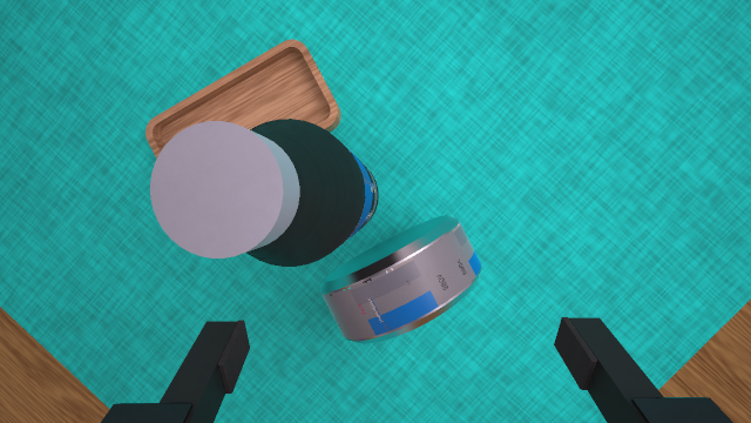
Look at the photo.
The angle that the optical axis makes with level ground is 86°.
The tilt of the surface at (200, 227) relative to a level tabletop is 0°.
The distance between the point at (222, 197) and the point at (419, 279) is 10.1 centimeters.
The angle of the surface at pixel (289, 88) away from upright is 90°.
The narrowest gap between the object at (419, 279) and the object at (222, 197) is 1.4 centimeters.
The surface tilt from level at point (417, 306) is 6°.
